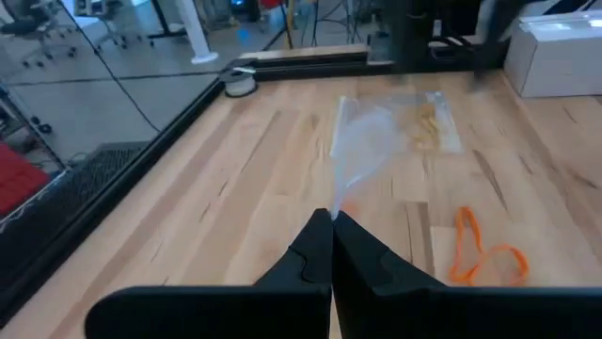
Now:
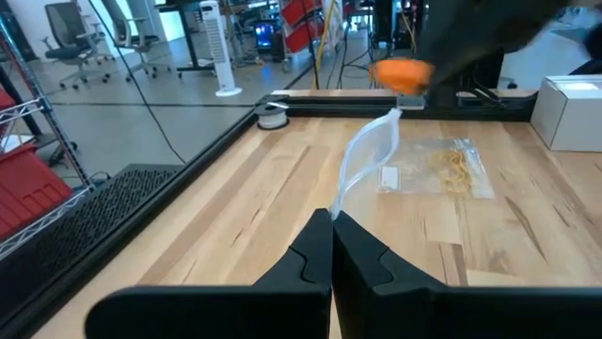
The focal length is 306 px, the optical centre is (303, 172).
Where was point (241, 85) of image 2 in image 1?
[217, 49]
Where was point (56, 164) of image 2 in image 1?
[32, 148]
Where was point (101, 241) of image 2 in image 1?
[64, 229]
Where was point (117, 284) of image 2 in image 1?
[84, 271]
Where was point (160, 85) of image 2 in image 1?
[131, 55]
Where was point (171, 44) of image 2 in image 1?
[138, 9]
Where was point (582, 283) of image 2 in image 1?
[539, 231]
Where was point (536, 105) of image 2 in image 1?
[509, 51]
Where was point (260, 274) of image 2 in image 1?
[227, 248]
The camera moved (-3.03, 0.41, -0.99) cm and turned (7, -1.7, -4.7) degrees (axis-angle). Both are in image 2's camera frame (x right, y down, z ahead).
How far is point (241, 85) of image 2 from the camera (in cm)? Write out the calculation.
In image 1: (217, 49)
Lens distortion: small
With the camera's turn undone = (217, 49) rotated by (-7, 1.7, 4.7) degrees = (238, 85)
Disparity in x = 238 - 241 = -3 px, too small to triangulate
Depth ~ 376.1 cm
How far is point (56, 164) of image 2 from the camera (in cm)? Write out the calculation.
In image 1: (32, 148)
Lens distortion: small
With the camera's turn undone = (32, 148) rotated by (-7, 1.7, 4.7) degrees = (51, 164)
Disparity in x = 51 - 56 = -5 px, too small to triangulate
Depth ~ 223.3 cm
